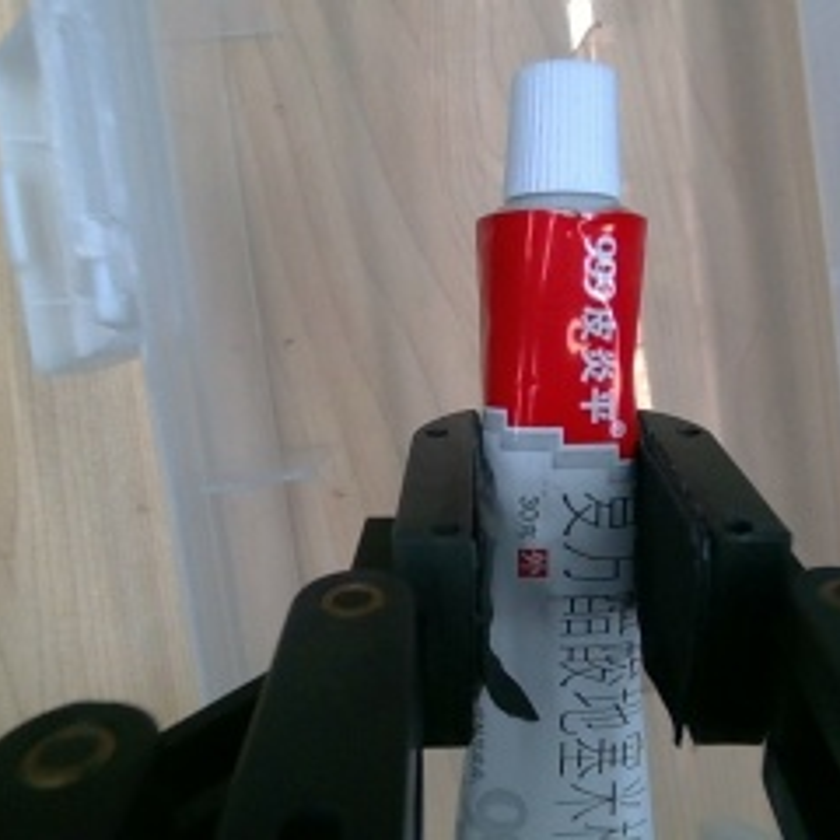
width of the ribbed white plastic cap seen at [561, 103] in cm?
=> 1.4
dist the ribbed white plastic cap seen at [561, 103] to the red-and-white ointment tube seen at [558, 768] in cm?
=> 8.3
